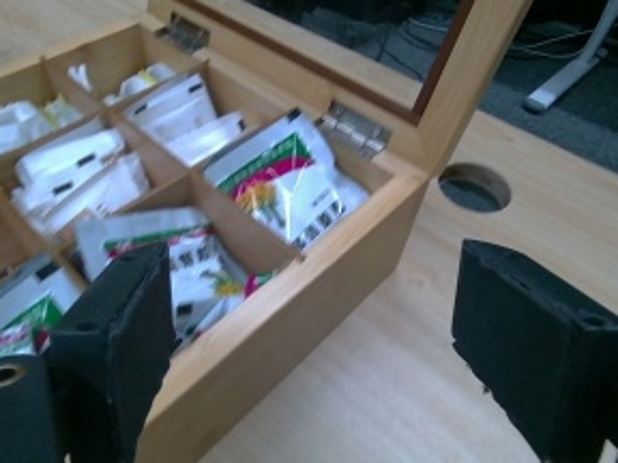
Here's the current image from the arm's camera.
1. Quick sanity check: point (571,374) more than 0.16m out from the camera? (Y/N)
N
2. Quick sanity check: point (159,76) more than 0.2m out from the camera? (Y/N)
Y
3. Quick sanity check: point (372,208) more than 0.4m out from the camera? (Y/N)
N
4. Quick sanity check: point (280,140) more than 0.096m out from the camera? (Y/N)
Y
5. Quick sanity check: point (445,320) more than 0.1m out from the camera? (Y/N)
Y
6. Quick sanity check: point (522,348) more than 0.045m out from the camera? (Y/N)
Y
